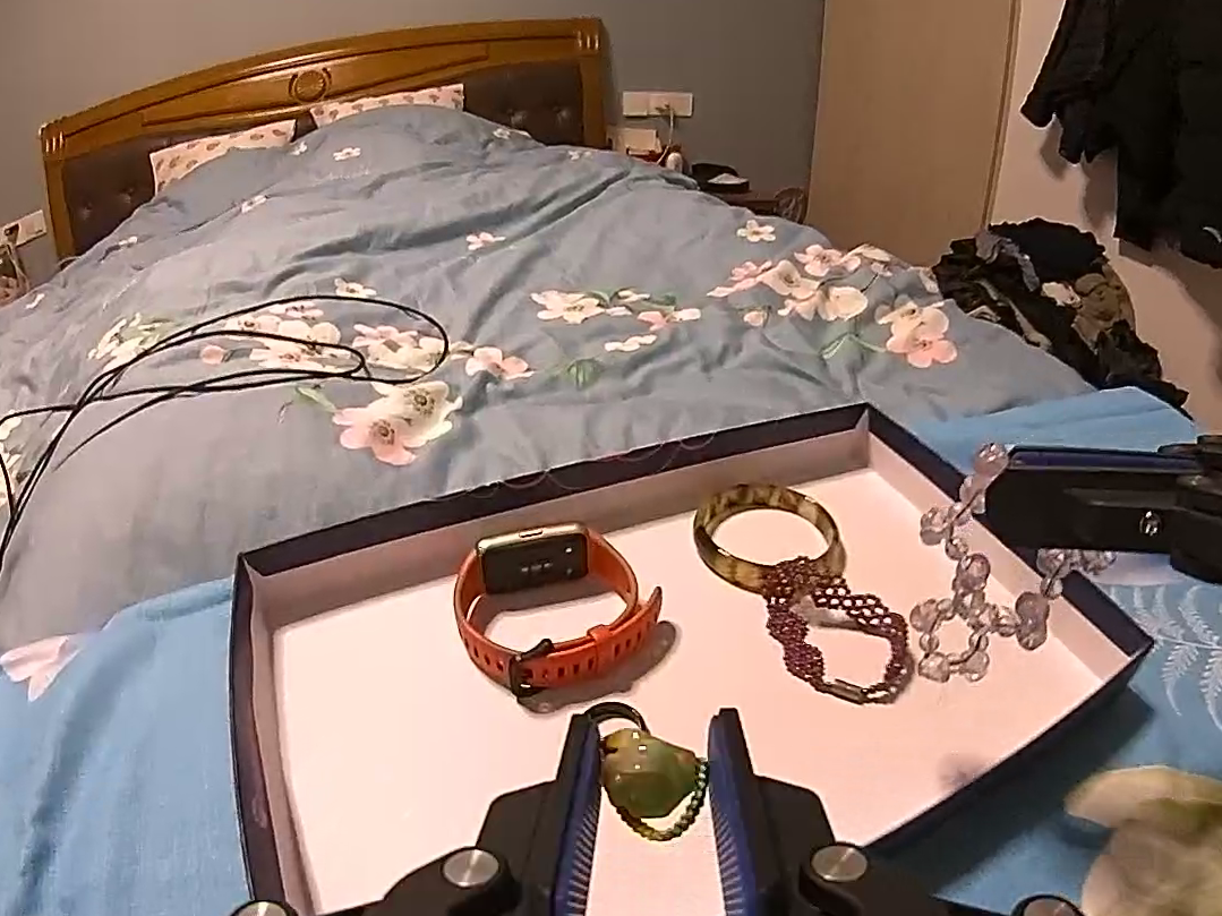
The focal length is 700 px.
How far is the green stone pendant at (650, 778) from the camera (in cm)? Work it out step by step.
Actual size ≈ 1.5 cm
Endpoints: (649, 733), (652, 818)
Size in the image = √((652 - 649)² + (818 - 733)²) = 85 px
Depth = focal length × actual size / size in the image = 700 × 1.5 / 85 = 12.4 cm
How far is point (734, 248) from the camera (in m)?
0.926
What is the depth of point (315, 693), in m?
0.222
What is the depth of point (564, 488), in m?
0.283
